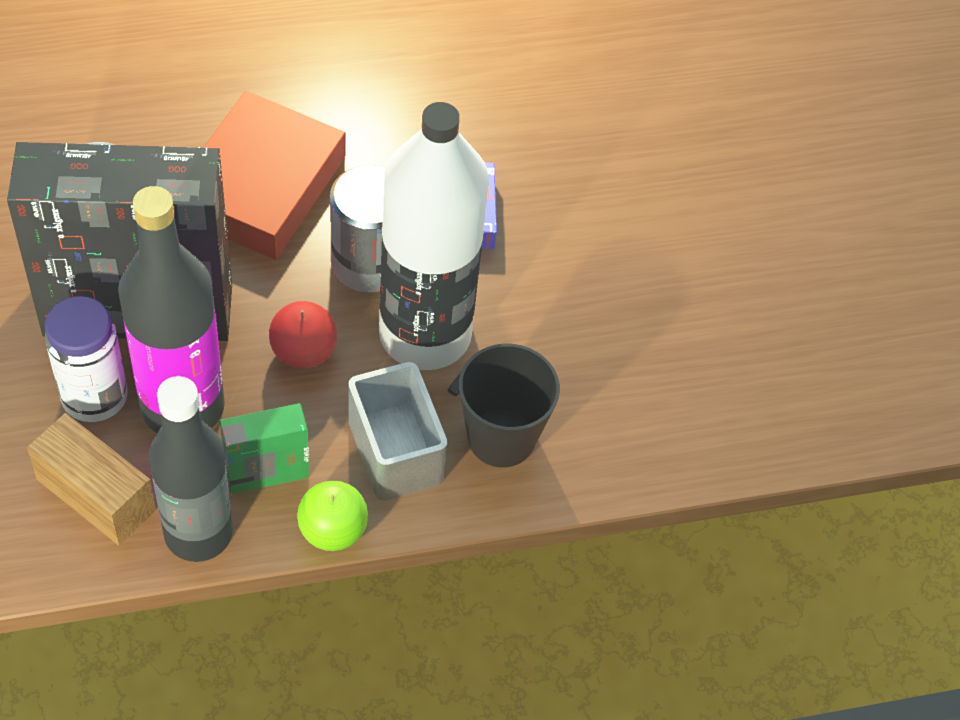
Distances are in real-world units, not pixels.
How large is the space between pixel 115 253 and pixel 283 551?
0.973ft

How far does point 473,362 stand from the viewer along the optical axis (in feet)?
5.08

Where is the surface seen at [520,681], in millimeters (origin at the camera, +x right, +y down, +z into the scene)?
(52, 410, 2248)

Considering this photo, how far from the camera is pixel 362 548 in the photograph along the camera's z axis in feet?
5.05

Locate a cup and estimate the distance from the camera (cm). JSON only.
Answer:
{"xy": [507, 401], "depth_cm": 161.1}

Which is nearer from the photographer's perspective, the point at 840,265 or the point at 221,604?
the point at 840,265

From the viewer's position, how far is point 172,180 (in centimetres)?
148.1

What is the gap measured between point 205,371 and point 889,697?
1.16 metres

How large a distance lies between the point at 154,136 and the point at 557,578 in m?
0.87

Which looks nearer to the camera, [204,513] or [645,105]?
[204,513]

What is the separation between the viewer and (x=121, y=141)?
5.785 ft

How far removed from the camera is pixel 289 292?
1.68 m

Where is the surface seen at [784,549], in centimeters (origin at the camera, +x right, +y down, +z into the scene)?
(41.0, 25.5, 237.5)

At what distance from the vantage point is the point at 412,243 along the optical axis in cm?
148.1

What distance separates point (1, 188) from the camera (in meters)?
1.72

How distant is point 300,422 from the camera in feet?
4.93

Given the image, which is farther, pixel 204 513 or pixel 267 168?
pixel 267 168

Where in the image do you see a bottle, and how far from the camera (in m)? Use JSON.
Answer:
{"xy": [189, 476], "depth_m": 1.401}

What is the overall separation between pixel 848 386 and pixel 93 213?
2.338 feet
